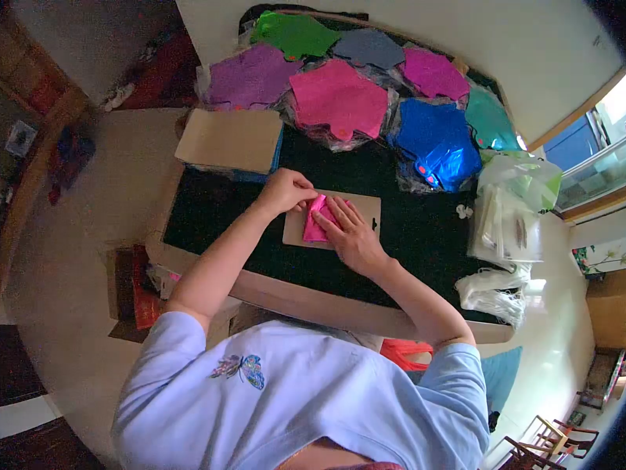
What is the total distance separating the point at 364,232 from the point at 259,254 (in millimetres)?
196

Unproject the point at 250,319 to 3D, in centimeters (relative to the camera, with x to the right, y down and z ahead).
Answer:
(-14.7, 20.2, 53.5)

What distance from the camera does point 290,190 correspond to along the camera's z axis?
39.8 centimetres

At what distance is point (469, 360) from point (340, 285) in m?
0.259

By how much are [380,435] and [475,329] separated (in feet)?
1.368

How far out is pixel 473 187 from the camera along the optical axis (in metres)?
0.474

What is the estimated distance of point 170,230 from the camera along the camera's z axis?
415 mm

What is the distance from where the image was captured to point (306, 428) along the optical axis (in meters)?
0.162

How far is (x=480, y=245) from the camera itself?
421 mm

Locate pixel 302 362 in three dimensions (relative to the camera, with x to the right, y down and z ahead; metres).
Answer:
(-0.011, 0.158, 0.268)

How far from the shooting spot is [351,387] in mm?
232

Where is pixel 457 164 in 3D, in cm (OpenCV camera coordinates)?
(33.7, -16.0, 46.8)

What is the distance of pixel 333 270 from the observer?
422mm

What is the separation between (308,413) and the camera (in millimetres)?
183

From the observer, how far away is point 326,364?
0.901ft

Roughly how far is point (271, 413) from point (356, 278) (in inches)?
10.93
